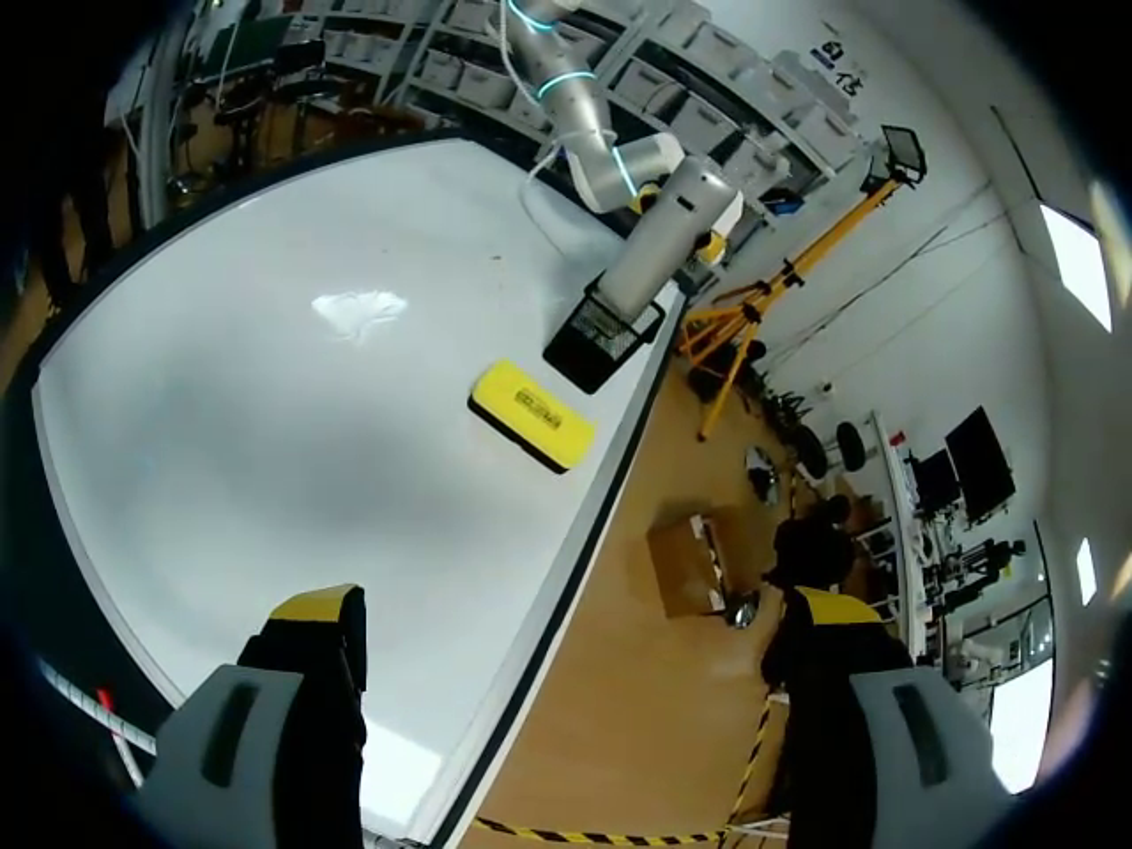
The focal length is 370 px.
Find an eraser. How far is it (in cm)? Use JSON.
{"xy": [531, 416], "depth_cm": 31.4}
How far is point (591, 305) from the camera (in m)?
0.330
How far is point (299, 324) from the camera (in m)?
0.257
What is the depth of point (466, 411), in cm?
31.1
